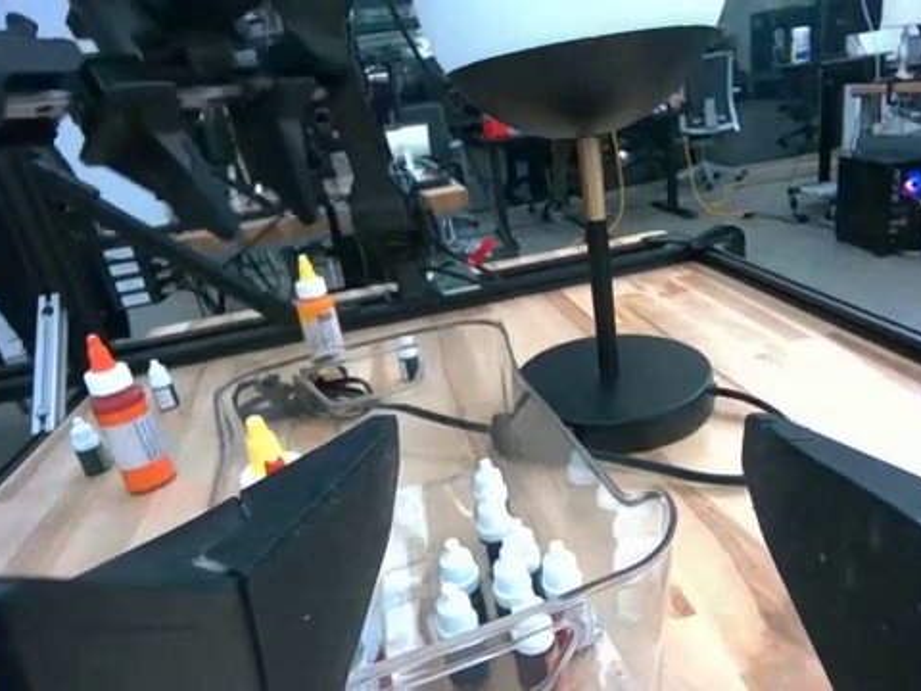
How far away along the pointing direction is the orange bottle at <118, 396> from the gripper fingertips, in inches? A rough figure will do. Roughly 12 in.
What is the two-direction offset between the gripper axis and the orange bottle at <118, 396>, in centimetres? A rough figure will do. Left 30 cm, down 13 cm.
